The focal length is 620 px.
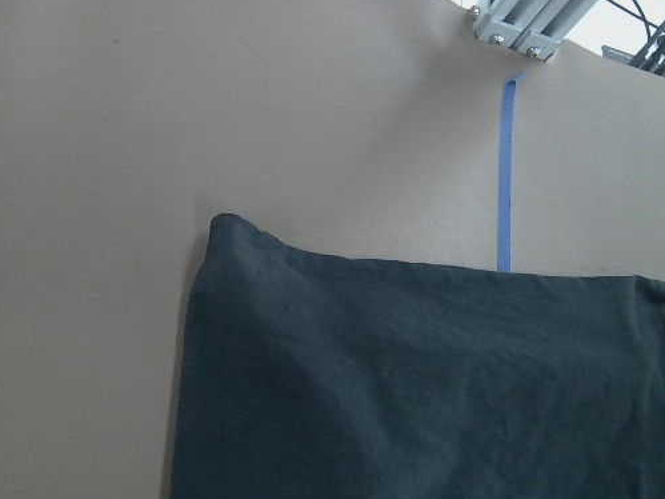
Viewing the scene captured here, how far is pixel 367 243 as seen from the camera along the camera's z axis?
1.304 feet

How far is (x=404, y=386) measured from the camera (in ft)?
1.18

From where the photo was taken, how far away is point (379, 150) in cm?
42.4

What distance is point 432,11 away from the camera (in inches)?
19.04

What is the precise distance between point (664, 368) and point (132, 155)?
0.38m

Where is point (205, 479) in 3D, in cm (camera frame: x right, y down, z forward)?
(-6.5, 11.8, 31.4)

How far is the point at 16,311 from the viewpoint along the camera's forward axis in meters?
0.32

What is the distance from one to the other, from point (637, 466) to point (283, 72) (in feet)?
1.14

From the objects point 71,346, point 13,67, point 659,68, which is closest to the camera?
point 71,346

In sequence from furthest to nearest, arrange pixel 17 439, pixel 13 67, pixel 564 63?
pixel 564 63 > pixel 13 67 > pixel 17 439

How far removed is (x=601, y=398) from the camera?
1.315ft

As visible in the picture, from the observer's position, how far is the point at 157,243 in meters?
0.36

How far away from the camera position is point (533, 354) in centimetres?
39.6

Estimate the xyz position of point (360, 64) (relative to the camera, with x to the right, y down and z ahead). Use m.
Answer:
(0.020, -0.131, 0.446)

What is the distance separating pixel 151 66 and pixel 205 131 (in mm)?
55

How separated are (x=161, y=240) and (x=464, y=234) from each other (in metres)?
0.20

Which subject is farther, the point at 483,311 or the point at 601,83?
the point at 601,83

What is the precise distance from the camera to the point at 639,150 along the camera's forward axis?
1.625 ft

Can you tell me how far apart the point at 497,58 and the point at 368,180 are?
0.534 feet

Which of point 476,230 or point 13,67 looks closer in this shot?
point 13,67

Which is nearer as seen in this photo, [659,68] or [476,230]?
[476,230]

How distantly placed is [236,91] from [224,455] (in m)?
0.23

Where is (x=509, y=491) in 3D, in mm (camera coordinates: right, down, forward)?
(105, 143, 360)
